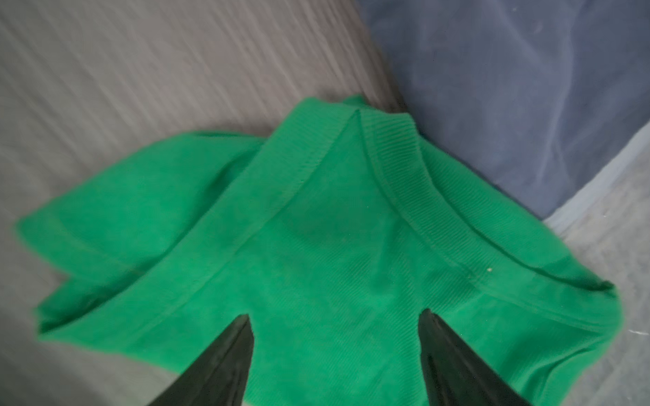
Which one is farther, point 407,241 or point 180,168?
point 407,241

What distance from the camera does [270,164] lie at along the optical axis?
0.119 meters

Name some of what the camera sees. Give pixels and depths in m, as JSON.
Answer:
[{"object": "green cloth", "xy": [336, 231], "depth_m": 0.129}]

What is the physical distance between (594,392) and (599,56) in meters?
0.240

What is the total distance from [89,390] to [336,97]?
0.677 feet

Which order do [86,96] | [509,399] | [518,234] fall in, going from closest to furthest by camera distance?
[509,399]
[86,96]
[518,234]

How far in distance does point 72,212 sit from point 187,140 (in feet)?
0.188

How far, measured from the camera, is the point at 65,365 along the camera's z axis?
5.10 inches

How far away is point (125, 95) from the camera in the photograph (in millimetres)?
113

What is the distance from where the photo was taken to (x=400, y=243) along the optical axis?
13.4 centimetres

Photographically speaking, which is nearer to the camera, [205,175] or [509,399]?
[509,399]

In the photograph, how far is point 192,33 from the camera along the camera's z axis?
0.372 ft

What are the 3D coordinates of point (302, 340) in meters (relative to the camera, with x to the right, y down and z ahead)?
(-0.013, 0.075, 0.136)

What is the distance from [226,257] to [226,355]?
0.059 m

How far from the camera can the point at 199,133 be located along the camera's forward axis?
0.387 ft

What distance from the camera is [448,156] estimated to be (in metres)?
0.118

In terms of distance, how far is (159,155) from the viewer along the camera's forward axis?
0.366ft

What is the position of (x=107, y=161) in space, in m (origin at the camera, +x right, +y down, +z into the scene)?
(-0.107, -0.019, 0.116)
